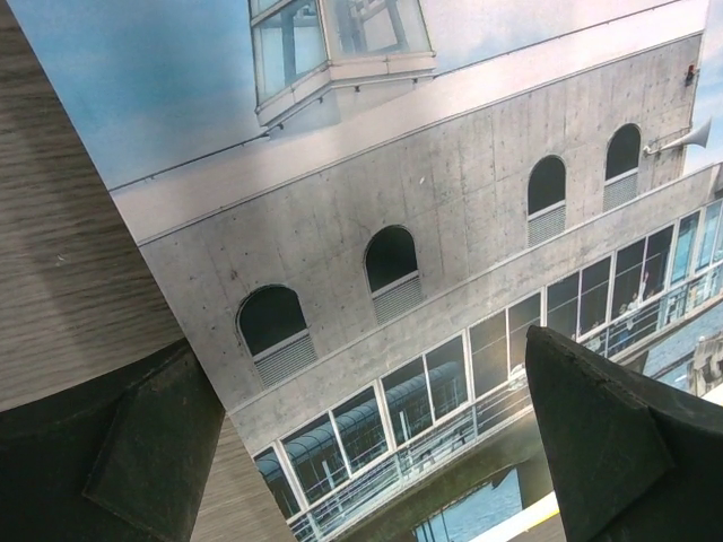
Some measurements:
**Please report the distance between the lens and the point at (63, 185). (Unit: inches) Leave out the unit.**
4.6

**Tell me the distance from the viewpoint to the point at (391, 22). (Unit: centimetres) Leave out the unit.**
11.1

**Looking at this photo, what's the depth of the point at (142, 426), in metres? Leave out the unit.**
0.095

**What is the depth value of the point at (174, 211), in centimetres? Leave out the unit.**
10.5

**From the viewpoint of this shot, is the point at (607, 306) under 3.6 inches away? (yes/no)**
no

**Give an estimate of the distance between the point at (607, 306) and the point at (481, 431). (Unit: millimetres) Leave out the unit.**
74

